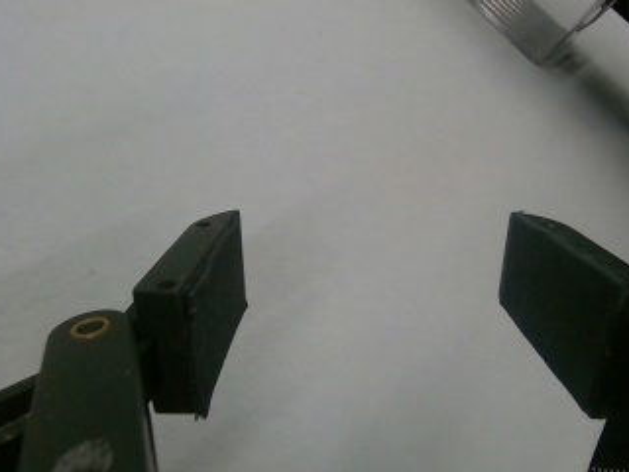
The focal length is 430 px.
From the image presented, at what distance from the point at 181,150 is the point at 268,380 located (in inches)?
3.97

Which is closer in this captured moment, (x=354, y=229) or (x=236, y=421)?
(x=236, y=421)

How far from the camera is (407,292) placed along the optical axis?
0.189 metres

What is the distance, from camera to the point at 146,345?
0.070 metres

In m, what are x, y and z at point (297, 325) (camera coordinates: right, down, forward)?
(-0.006, 0.034, 0.164)

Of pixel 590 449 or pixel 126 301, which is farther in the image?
pixel 590 449

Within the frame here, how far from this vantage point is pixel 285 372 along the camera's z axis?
15.4 cm

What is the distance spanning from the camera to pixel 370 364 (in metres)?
0.167

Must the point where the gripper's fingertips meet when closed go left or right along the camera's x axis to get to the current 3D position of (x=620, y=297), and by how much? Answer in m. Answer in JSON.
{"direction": "right", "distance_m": 0.037}

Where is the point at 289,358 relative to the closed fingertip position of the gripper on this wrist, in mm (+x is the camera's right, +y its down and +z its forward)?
(-23, 43, 46)

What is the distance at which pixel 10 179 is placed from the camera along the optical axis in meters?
0.153

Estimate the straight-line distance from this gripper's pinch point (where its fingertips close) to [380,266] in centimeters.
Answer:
8.1

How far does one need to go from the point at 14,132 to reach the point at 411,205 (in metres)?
0.170

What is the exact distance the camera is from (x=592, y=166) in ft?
0.967

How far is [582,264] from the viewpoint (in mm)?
78

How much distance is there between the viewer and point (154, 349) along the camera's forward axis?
0.071 meters

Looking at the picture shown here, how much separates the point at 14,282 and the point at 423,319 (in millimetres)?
152

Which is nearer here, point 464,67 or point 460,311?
point 460,311

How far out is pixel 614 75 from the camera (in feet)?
1.242

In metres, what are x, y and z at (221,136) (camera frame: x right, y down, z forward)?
(-0.042, -0.044, 0.193)

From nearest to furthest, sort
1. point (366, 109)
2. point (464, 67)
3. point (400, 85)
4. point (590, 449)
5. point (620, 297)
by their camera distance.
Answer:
point (620, 297) → point (590, 449) → point (366, 109) → point (400, 85) → point (464, 67)

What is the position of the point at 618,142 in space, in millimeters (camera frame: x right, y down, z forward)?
(239, -73, 324)

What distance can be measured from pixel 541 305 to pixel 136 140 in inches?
6.27

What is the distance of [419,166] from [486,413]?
0.126m

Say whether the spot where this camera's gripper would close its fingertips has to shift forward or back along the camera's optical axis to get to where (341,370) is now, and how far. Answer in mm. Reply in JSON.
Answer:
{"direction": "forward", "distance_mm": 51}

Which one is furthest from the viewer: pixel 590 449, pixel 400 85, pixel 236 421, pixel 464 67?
pixel 464 67

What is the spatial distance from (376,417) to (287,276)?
6.3 cm
